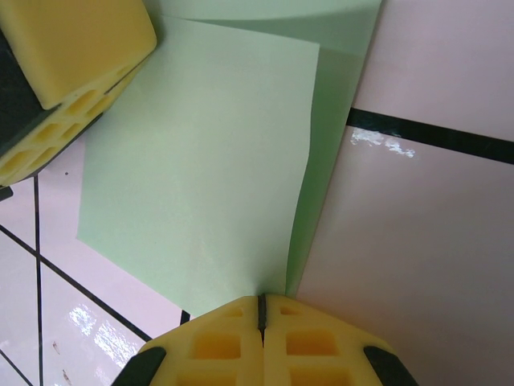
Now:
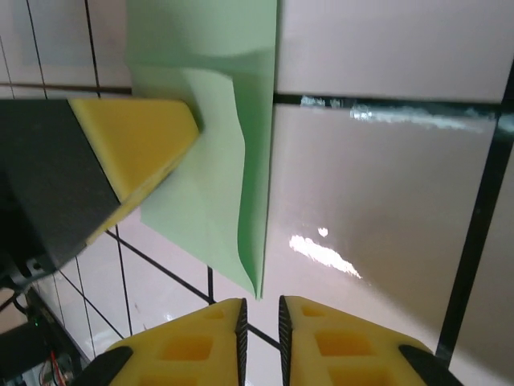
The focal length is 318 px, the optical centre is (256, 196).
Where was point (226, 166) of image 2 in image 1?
[238, 195]
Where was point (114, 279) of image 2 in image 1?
[24, 304]
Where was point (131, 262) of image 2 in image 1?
[55, 288]
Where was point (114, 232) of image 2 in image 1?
[33, 247]
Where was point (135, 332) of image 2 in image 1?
[47, 375]
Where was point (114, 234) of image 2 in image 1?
[33, 249]
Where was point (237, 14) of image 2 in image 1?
out of view
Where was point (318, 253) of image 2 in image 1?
hidden
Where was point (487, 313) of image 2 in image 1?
out of view
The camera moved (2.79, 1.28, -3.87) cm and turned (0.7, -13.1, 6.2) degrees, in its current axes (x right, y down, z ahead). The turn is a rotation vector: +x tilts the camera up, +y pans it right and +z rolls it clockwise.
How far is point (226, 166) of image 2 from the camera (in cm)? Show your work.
In image 1: (238, 195)
Lens distortion: small
Corrected for the turn = (238, 195) rotated by (-0.7, 13.1, -6.2) degrees = (311, 197)
Shift in x = 311 - 226 = 85 px
Pixels from centre = 311 - 256 = 55 px
Depth = (focal length * move right - pixels from centre * move ahead) / shift = (318 * 2.79 - 55 * (-3.87)) / 85 = (887.22 - (-212.85)) / 85 = 1100.07 / 85 = 12.9 cm
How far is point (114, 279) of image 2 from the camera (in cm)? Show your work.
In image 1: (24, 304)
Lens distortion: small
Corrected for the turn = (24, 304) rotated by (-0.7, 13.1, -6.2) degrees = (131, 313)
Shift in y = 313 - 279 = 34 px
Pixels from centre = 313 - 196 = 117 px
Depth = (focal length * move down - pixels from centre * move ahead) / shift = (318 * 1.28 - 117 * (-3.87)) / 34 = (407.04 - (-452.79)) / 34 = 859.83 / 34 = 25.3 cm
